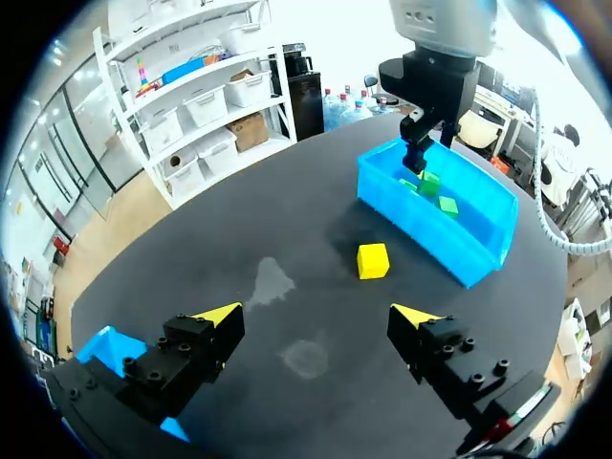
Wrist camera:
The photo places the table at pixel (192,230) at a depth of 299 millimeters.
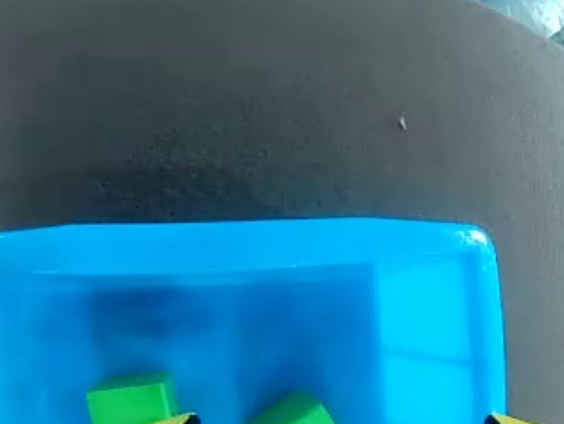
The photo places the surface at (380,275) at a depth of 164 millimeters.
